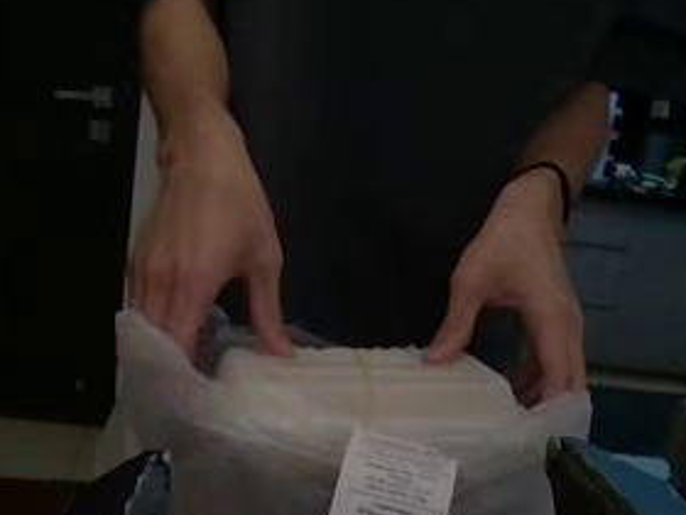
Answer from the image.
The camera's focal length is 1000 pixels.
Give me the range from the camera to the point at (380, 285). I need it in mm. About 730 millimetres
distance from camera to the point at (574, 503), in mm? About 104 millimetres
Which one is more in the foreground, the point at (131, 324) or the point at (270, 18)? The point at (131, 324)
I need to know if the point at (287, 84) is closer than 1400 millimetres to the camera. Yes
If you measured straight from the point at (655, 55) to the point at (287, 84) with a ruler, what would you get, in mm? About 271 millimetres
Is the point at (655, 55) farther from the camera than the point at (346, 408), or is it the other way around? The point at (655, 55)
